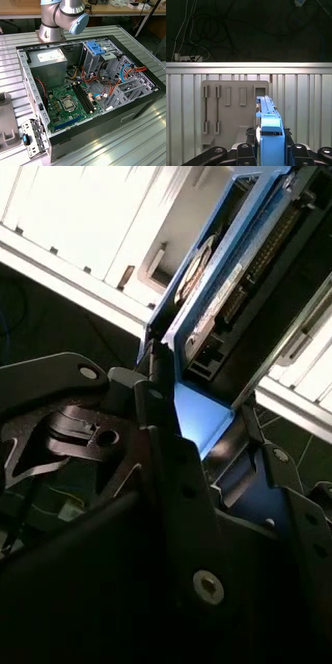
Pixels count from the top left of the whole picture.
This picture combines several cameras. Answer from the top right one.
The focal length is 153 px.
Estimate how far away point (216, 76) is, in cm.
47.6
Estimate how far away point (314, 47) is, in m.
1.306
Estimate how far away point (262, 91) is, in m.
0.470
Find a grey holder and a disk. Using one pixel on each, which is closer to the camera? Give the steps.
Grey holder: pixel (227, 113), depth: about 46.9 cm
Disk: pixel (266, 107), depth: about 18.9 cm
Comparison: 18.9 < 46.9
Closer to the camera: disk
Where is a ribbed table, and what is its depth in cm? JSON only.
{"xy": [327, 109], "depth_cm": 48.6}
